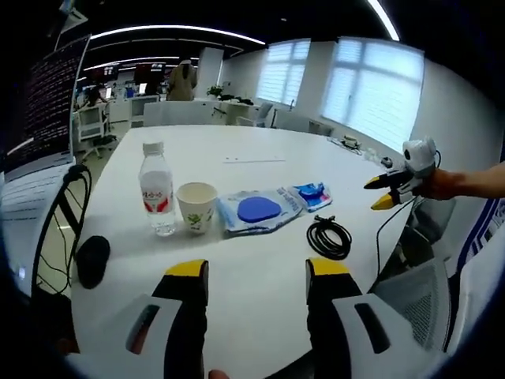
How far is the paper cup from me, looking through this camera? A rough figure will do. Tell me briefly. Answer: The camera is 12 in from the paper cup.
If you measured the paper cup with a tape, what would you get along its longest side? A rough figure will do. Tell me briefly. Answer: It measures roughly 4 in.
